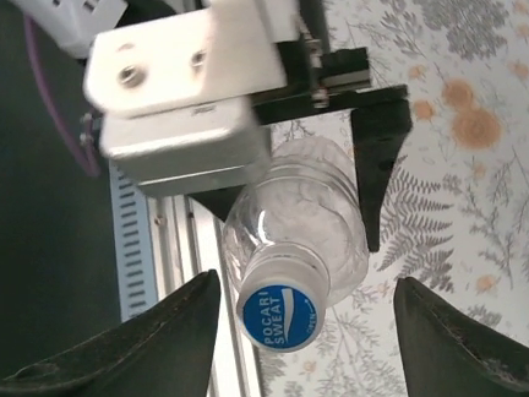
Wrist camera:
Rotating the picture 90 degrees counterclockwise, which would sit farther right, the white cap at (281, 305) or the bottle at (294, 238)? the white cap
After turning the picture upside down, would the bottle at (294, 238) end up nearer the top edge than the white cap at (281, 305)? no
